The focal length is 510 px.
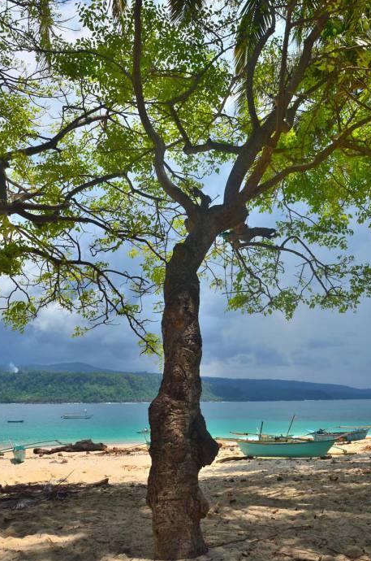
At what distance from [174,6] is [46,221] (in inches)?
213

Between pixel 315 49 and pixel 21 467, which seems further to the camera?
pixel 21 467

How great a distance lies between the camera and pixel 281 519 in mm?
6053

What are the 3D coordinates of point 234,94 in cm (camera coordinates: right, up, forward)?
(110, 417, 1149)

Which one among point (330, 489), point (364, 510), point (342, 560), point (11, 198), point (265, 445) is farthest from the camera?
point (265, 445)

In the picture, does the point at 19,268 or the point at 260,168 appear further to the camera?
the point at 19,268

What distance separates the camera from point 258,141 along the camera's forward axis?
6.95 m

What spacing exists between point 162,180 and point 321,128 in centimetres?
289

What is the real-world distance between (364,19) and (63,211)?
17.4 ft

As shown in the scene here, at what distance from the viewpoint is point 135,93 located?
627 centimetres

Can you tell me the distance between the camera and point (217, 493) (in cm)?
815

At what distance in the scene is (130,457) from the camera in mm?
17740

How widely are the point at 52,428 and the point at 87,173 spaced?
54020 mm

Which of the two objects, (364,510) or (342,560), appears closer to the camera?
(342,560)

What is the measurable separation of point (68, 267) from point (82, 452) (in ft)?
45.6

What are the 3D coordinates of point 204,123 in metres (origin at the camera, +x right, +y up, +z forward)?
(0.36, 2.89, 9.42)

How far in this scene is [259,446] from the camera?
14766 mm

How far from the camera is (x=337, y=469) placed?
10614 millimetres

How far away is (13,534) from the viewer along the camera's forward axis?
18.5 ft

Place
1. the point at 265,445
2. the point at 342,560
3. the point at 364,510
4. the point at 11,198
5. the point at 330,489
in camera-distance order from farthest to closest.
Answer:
the point at 265,445 > the point at 11,198 > the point at 330,489 > the point at 364,510 > the point at 342,560

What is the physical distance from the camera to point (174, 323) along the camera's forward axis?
552 cm

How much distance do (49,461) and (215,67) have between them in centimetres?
1368

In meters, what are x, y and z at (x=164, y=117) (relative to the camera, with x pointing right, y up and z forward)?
(-0.35, 2.67, 8.40)
